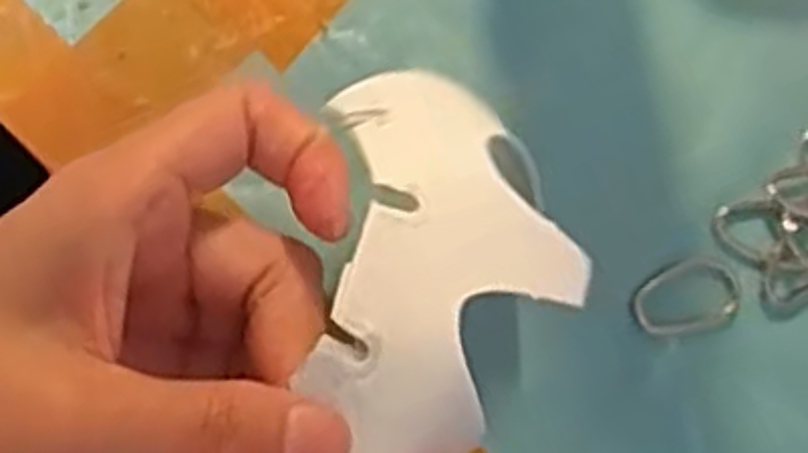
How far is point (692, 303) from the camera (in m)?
0.345
